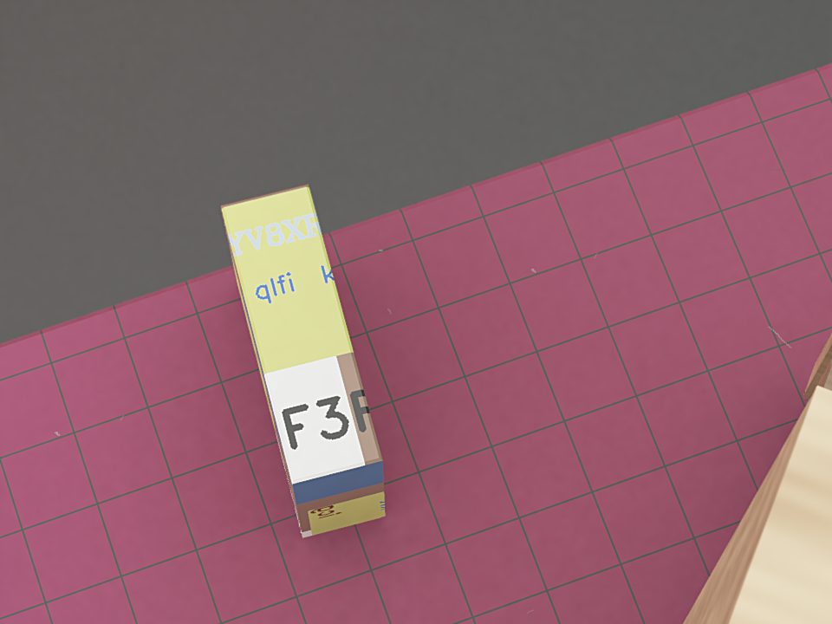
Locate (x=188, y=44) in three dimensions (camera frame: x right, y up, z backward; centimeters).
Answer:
(-17.3, 20.4, -182.6)

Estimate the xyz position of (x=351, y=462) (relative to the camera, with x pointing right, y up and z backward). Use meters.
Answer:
(-0.018, -0.043, -0.683)

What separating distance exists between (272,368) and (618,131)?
1.139m

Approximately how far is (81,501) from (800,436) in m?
0.479

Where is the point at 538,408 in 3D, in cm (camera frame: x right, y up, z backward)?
(3.9, -3.1, -76.1)

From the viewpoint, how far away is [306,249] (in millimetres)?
704

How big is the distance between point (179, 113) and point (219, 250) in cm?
11.5

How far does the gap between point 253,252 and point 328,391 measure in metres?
0.048

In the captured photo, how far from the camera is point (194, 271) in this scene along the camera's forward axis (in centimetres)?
176.8

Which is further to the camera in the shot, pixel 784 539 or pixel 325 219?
pixel 325 219

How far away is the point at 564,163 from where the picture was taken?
788 mm

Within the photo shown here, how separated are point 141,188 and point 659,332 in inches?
41.83

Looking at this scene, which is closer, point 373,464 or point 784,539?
point 784,539

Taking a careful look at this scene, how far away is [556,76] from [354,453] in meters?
1.161

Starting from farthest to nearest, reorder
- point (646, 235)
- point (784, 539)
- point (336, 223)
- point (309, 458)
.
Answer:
point (336, 223) > point (646, 235) > point (309, 458) > point (784, 539)

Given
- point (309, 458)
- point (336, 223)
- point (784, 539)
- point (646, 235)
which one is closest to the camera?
point (784, 539)

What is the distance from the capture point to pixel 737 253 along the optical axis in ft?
2.552

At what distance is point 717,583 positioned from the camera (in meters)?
0.370

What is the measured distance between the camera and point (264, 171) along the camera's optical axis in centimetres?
179.3

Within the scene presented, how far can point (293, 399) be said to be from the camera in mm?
689

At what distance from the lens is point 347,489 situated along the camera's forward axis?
0.705 m

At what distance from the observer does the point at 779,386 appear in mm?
764

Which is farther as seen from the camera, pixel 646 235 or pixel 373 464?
pixel 646 235
